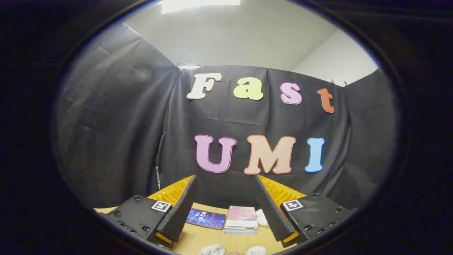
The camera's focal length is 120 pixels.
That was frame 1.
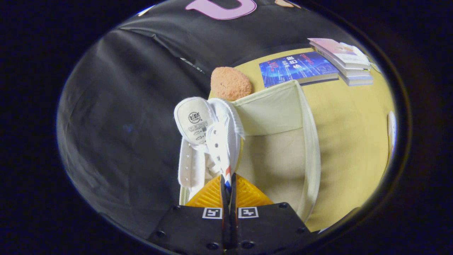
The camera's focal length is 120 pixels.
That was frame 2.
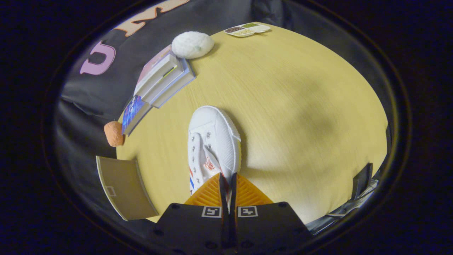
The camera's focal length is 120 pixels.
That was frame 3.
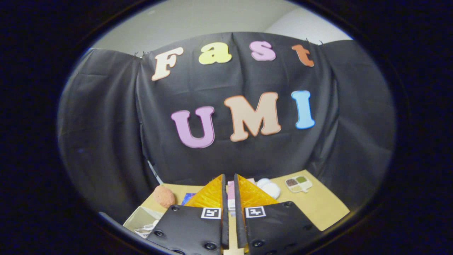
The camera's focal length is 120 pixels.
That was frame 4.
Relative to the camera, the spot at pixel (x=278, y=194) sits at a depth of 470 millimetres.
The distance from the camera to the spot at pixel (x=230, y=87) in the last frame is 692 millimetres.
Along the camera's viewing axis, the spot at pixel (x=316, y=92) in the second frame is 238 millimetres out.
